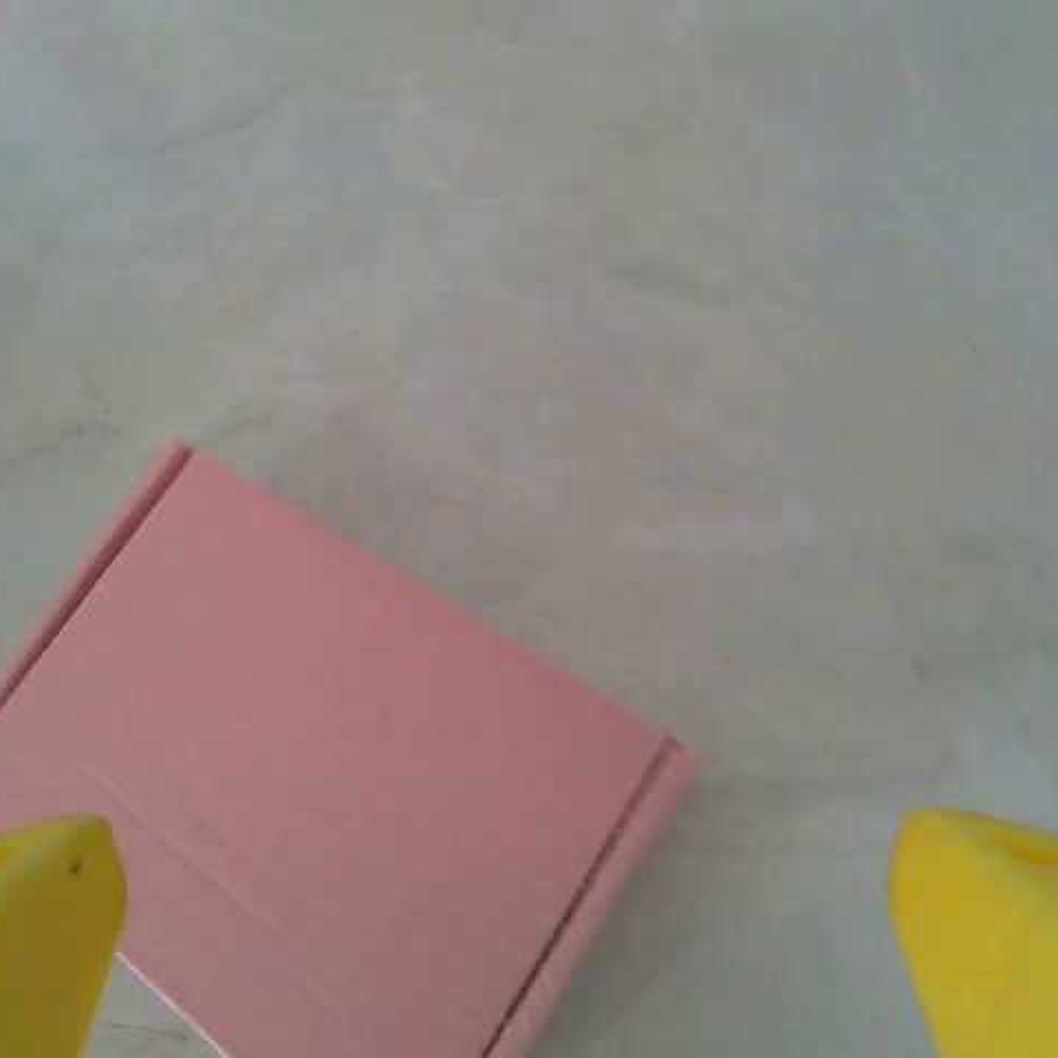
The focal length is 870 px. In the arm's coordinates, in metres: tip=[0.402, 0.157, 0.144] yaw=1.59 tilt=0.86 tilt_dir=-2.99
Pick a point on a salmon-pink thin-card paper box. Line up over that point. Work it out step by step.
Salmon-pink thin-card paper box: at (384, 821)
Where the gripper would land: (573, 874)
Offset right in the image ≈ -0.040 m
Offset up in the image ≈ 0.011 m
Image right, in the arm's axes = (cos(yaw), sin(yaw)) = (cos(1.59), sin(1.59)) = (-0.019, 1.000)
Image up, in the arm's axes = (-sin(yaw), cos(yaw)) = (-1.000, -0.019)
Move = offset right × image right + offset up × image up = -0.040 × (-0.019, 1.000) + 0.011 × (-1.000, -0.019) = (-0.010, -0.040) m
Target = tip + move = (0.402, 0.157) + (-0.010, -0.040) = (0.392, 0.117) m
Distance to move = √((-0.010)² + (-0.040)²) = 0.041 m
Lined up already (within 0.02 m)? 0.041 ≥ 0.02, so no
